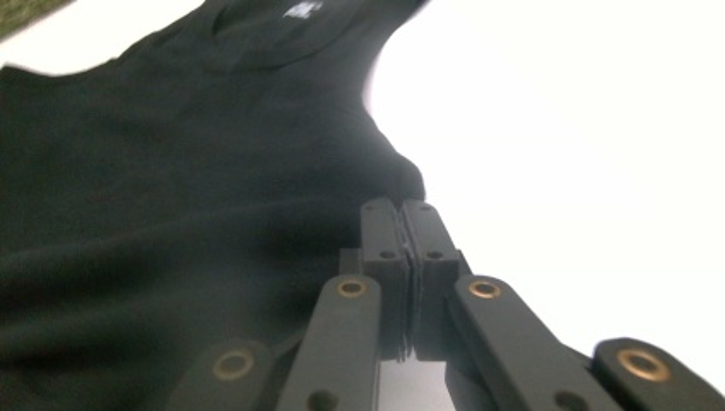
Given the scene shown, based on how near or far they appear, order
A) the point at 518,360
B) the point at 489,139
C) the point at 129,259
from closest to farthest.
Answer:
the point at 518,360, the point at 129,259, the point at 489,139

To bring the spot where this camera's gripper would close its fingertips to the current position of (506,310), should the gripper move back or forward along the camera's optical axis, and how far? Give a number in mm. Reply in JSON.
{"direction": "back", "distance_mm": 49}

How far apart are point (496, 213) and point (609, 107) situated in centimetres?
10.7

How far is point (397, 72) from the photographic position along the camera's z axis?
26.4cm

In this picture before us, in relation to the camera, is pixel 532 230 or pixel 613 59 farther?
pixel 613 59

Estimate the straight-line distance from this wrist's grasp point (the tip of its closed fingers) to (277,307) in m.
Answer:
0.07

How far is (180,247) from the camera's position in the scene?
178 millimetres

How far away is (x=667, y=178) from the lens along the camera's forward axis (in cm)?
18.9

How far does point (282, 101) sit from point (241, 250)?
0.12 meters

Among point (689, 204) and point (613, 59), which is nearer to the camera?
point (689, 204)

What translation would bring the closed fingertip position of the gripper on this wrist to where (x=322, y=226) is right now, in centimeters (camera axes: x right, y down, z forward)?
(-2.8, 0.4, 6.5)

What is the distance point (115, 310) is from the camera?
16.7cm

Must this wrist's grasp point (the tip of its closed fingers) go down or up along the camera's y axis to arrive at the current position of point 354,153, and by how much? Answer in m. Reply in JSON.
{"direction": "up", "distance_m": 0.035}

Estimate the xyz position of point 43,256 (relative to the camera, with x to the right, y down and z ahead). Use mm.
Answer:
(-154, 25, 178)

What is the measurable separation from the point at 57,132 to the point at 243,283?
0.20 m

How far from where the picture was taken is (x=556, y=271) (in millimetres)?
168

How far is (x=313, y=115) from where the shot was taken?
239 mm

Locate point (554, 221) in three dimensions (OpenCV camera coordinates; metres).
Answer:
(0.095, 0.008, 0.183)

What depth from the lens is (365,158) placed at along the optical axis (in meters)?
0.20

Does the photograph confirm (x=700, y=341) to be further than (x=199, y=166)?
No

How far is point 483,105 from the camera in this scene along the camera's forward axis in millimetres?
235

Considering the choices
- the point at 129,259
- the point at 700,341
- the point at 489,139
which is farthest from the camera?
the point at 489,139

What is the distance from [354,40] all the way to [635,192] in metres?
0.21

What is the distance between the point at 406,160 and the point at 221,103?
0.467 feet

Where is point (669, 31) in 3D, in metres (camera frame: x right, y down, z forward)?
(0.212, -0.119, 0.255)

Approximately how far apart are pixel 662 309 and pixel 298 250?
15.8cm

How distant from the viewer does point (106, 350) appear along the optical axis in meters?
0.16
